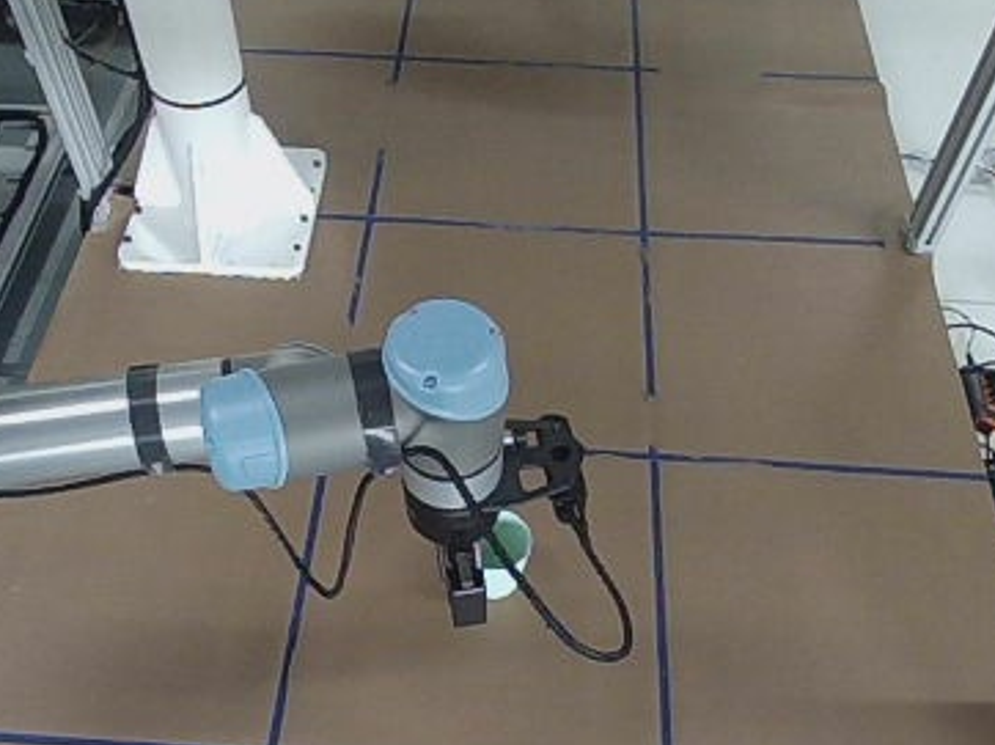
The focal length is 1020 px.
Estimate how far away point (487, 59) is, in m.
1.714
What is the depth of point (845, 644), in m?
1.094
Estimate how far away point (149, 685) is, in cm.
106.5
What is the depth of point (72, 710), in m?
1.052
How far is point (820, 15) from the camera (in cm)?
179.2
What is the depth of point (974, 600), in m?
1.122
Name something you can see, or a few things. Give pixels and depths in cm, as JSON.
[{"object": "white mounting column", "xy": [210, 188], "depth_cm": 135.9}]
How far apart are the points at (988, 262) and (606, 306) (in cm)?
65.9
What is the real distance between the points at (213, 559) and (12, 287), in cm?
165.2
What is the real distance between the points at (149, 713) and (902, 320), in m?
1.070
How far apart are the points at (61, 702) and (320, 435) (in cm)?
60.2
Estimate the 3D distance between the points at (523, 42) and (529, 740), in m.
1.233
